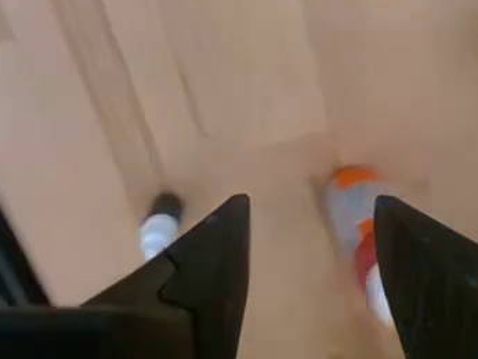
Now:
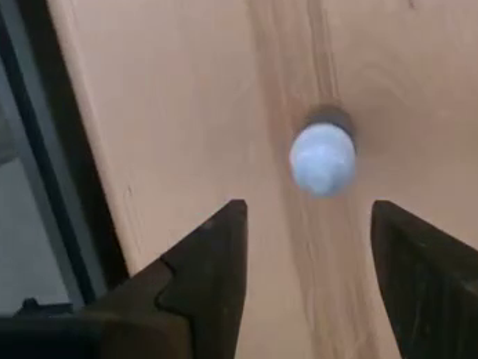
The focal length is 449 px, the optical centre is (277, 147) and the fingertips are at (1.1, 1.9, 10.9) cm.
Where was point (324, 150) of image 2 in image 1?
[158, 233]
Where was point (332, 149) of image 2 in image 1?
[162, 232]
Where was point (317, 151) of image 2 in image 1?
[154, 234]
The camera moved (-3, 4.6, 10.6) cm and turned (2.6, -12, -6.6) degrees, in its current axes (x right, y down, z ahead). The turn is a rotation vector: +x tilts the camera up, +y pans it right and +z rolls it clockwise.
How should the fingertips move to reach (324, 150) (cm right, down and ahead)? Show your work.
Match in image 1: (158, 233)
Lens distortion: small
Corrected for the turn = (158, 233) rotated by (-2.6, 12, 6.6) degrees = (244, 242)
Shift in y = 242 - 150 = 92 px
Pixels from centre = 242 - 147 = 95 px
Depth = (focal length * move down - pixels from centre * move ahead) / shift = (449 * 4.6 - 95 * 10.6) / 92 = (2065.4 - 1007) / 92 = 1058.4 / 92 = 11.5 cm
Right of the camera = (x - centre x) * depth / focal length = (324 - 277) * 11.5 / 449 = 1.2 cm
Down from the camera = (y - centre y) * depth / focal length = (150 - 147) * 11.5 / 449 = 0.1 cm
From the fingertips = (right, down, depth) - fingertips = (1.2, 0.1, 11.5) - (1.1, 1.9, 10.9) = (0.1, -1.8, 0.6) cm
Between the fingers? maybe
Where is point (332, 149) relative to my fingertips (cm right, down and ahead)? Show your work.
Match in image 1: (162, 232)
Lens distortion: small
Corrected for the turn = (162, 232) rotated by (-2.6, 12, 6.6) degrees = (248, 242)
Shift in y = 242 - 149 = 93 px
Pixels from centre = 242 - 147 = 95 px
Depth = (focal length * move down - pixels from centre * move ahead) / shift = (449 * 4.6 - 95 * 10.6) / 93 = (2065.4 - 1007) / 93 = 1058.4 / 93 = 11.4 cm
Right of the camera = (x - centre x) * depth / focal length = (332 - 277) * 11.4 / 449 = 1.4 cm
Down from the camera = (y - centre y) * depth / focal length = (149 - 147) * 11.4 / 449 = 0.1 cm
From the fingertips = (right, down, depth) - fingertips = (1.4, 0.1, 11.4) - (1.1, 1.9, 10.9) = (0.3, -1.8, 0.5) cm
Between the fingers? maybe
